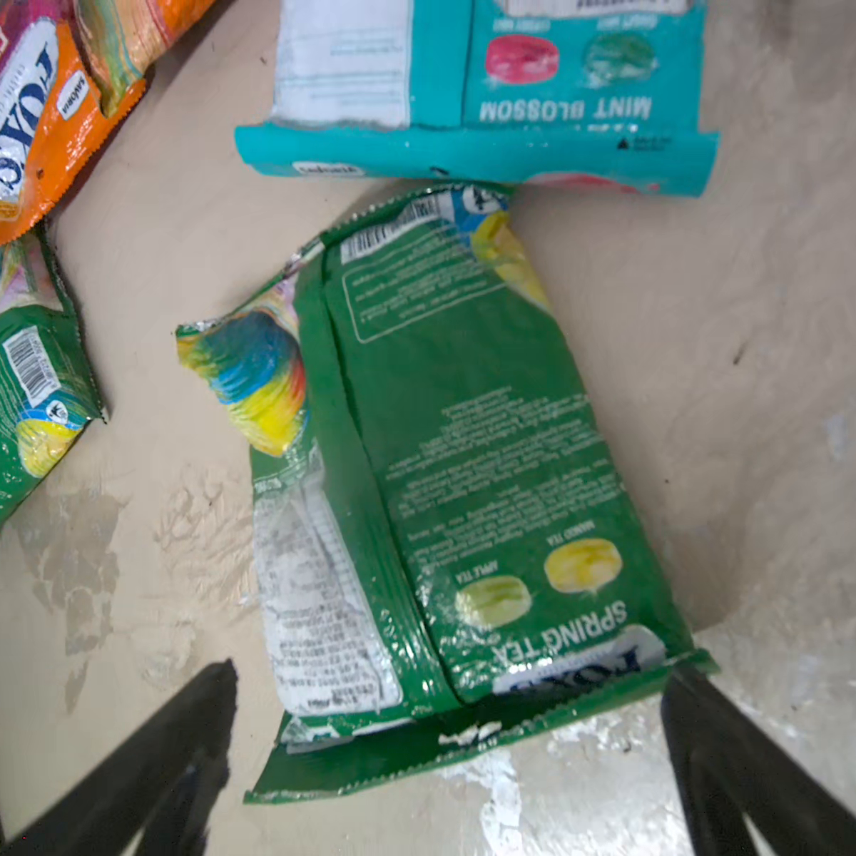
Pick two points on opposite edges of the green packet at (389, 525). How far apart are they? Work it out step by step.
Real span ≈ 13.5 cm
Edges: (280, 274), (486, 748)
Span in pixels = √((486 − 280)² + (748 − 274)²) = 517 px
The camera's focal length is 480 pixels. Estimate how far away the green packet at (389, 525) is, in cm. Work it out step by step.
Distance = focal length × real span / span in pixels = 480 × 13.5 / 517 = 12.5 cm
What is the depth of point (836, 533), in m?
0.111
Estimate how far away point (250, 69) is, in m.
0.204
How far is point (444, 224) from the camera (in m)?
0.128
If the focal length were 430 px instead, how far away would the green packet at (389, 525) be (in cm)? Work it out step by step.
Distance = focal length × real span / span in pixels = 430 × 13.5 / 517 = 11.2 cm
